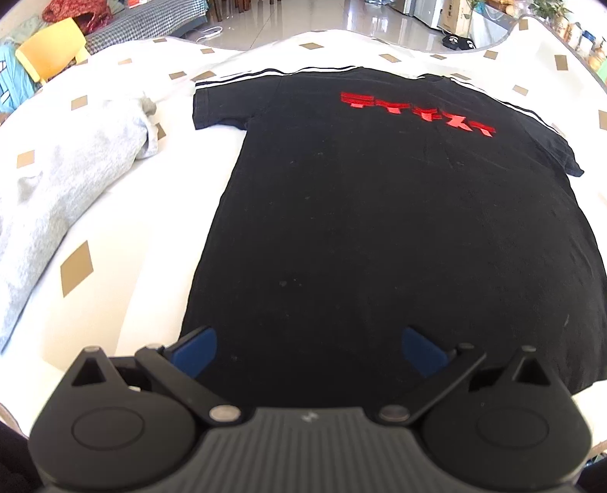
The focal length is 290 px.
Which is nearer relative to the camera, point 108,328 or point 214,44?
point 108,328

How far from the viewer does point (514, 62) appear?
502 millimetres

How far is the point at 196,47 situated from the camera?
676mm

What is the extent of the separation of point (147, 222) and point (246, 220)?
9.8 centimetres

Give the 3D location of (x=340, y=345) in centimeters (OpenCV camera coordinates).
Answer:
(2.3, 6.2, 17.2)

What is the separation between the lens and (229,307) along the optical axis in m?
0.184

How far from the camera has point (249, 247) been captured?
0.210 m

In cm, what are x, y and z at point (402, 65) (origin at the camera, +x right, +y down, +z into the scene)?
(20.5, -38.4, 49.2)

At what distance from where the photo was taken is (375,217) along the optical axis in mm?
225

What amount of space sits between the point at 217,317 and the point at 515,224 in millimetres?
279

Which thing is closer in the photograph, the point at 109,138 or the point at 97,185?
the point at 97,185

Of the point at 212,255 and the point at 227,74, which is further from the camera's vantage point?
the point at 227,74

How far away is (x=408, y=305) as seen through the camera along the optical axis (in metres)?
0.186

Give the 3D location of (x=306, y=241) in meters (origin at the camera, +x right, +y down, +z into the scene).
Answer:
(0.002, -0.004, 0.212)

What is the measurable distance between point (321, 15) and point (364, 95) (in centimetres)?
224.5

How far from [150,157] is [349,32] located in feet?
2.163

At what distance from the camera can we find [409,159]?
266mm

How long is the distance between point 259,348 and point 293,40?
66.2 cm

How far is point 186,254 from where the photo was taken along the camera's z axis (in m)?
0.214

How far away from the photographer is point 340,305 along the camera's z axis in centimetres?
18.6

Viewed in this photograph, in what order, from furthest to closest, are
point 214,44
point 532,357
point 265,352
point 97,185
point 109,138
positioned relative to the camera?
point 214,44
point 109,138
point 97,185
point 265,352
point 532,357

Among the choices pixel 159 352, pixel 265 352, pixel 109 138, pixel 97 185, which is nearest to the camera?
pixel 159 352

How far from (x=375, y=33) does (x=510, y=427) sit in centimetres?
224.7
